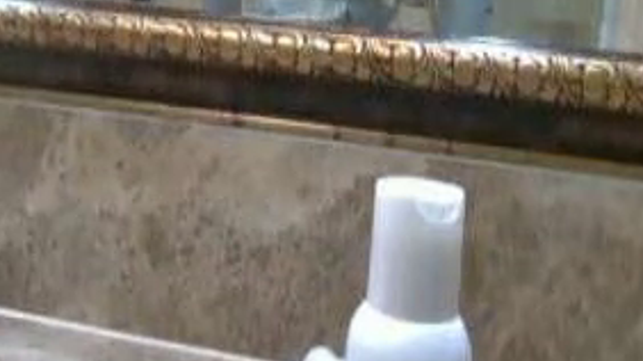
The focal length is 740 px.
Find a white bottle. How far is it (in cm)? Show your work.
Location: (407, 355)
Opposite edges: (350, 337), (469, 345)
Size in the image = √((469 − 350)² + (345 − 337)²) = 119 px
Physical size ≈ 3.5 cm
Distance from the camera = focal length × physical size ÷ size in the image = 740 × 3.5 ÷ 119 = 21.8 cm
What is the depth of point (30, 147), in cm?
55.8
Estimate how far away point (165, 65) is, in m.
0.526
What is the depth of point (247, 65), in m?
0.510
